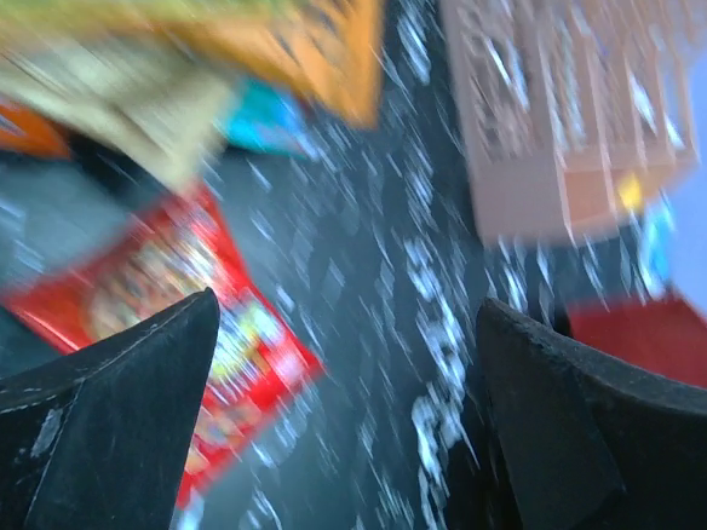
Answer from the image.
**Looking at this image, is the yellow packet at pixel (322,51) placed to the right or the left of the candy packet at pixel (179,251)?**
Right

**Are the robot's fingers to the right of the colourful packet at pixel (268,124)? Return a boolean.**
True

**Direction in the image for moving the colourful packet at pixel (268,124) to the candy packet at pixel (179,251)? Answer up or down.**
Down

**Say whether the candy packet at pixel (179,251) appears up or down from the yellow packet at pixel (322,51) in the image.**
Down

